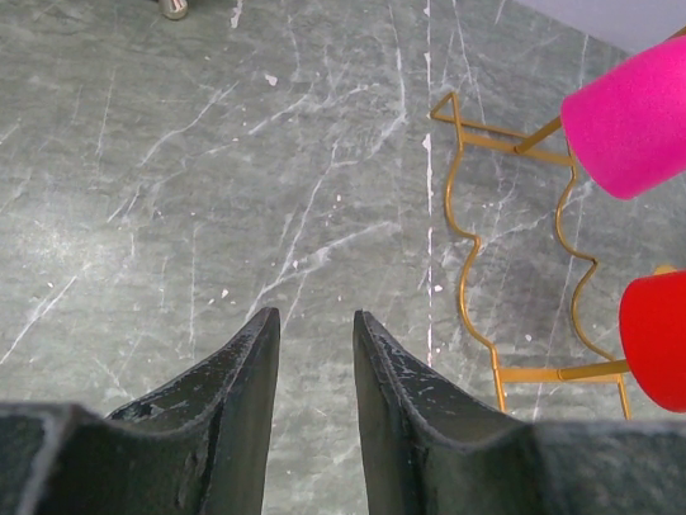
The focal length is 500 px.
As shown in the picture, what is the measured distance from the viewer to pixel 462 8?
0.641 meters

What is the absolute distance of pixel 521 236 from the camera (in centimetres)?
54.9

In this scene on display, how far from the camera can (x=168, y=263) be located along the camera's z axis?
15.03 inches

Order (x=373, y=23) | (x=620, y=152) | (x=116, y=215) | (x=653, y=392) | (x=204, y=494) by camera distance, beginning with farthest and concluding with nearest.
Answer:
(x=373, y=23) > (x=116, y=215) > (x=620, y=152) > (x=653, y=392) > (x=204, y=494)

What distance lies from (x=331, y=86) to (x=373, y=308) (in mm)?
233

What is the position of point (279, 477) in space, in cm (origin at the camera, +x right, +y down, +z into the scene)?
(-4.7, 16.4, 36.5)

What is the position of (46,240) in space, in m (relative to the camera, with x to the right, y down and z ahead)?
(-0.217, -0.012, 0.350)

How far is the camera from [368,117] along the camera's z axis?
515 millimetres

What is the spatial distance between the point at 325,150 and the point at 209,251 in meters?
0.156

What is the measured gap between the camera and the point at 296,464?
37.2cm

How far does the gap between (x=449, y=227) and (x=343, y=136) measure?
0.142 meters

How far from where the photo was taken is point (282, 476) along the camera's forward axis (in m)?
0.366

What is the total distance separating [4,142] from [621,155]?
1.412 ft

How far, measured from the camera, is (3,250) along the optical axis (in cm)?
33.6

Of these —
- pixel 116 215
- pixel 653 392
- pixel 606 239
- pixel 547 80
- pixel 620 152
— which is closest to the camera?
pixel 653 392

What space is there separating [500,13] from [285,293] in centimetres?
51.1

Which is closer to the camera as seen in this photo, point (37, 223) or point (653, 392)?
point (653, 392)

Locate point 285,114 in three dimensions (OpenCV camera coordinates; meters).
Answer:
(-0.055, -0.136, 0.474)

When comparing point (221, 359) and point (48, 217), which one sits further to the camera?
point (48, 217)

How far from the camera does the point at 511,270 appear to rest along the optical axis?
527 millimetres

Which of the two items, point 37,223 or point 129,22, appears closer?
point 37,223

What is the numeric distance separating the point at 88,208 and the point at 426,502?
37.5cm

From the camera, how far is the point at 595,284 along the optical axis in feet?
1.877
